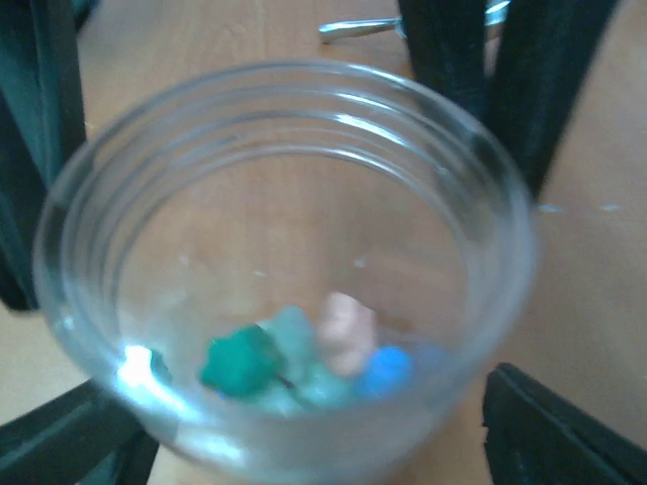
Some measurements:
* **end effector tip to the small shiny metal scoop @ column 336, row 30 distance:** 32 centimetres
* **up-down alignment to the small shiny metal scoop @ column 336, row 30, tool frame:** up by 9 centimetres
